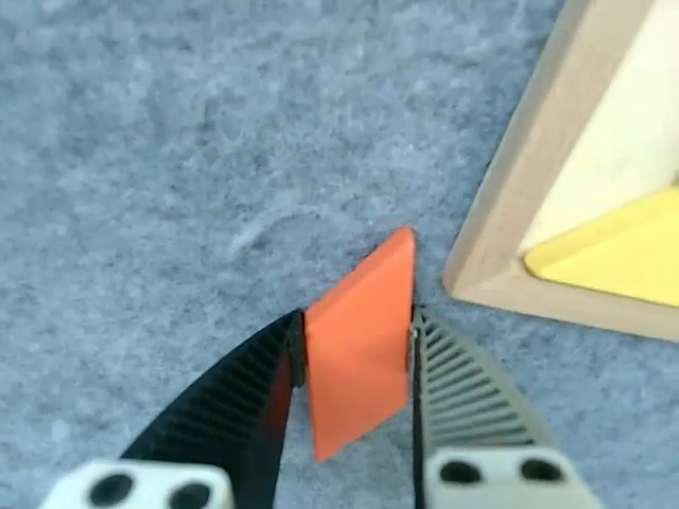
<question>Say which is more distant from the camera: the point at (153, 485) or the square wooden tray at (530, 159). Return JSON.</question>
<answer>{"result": "square wooden tray at (530, 159)"}</answer>
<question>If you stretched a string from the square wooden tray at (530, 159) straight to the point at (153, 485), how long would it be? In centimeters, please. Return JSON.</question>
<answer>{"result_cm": 8.8}</answer>
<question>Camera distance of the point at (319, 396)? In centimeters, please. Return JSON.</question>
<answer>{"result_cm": 13.0}</answer>
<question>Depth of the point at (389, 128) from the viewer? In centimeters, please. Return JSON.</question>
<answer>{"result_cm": 9.4}</answer>
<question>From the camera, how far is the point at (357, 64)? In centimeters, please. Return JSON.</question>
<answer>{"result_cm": 8.7}</answer>
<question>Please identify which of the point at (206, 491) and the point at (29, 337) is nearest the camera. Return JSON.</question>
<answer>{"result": "point at (206, 491)"}</answer>
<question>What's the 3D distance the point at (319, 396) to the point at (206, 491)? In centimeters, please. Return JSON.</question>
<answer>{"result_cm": 5.9}</answer>
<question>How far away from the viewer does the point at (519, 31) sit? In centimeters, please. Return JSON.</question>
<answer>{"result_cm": 8.4}</answer>
